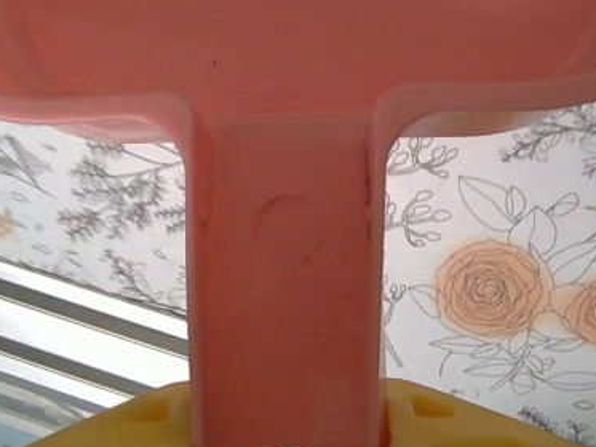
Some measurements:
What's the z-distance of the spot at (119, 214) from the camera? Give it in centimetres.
roughly 24.0 cm
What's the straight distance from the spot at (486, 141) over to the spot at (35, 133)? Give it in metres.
roughly 0.163 m
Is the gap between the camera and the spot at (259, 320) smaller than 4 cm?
no
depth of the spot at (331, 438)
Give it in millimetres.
roughly 78 mm
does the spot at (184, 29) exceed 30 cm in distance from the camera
no
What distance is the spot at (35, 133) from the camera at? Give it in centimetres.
roughly 23.1 cm
